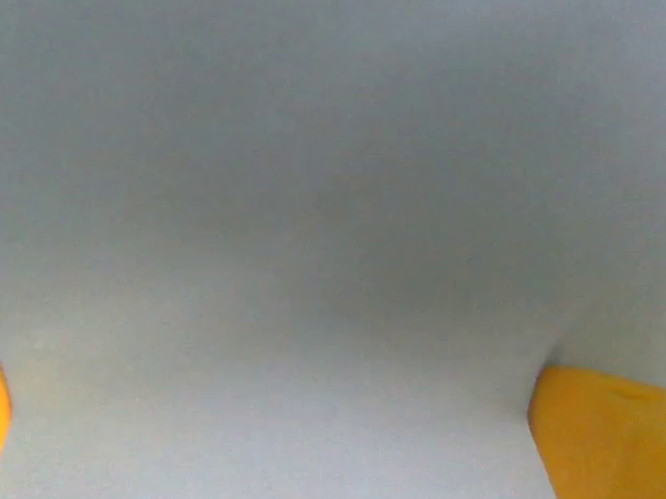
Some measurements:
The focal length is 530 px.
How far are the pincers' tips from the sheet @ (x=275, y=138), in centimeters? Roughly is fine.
around 5 cm

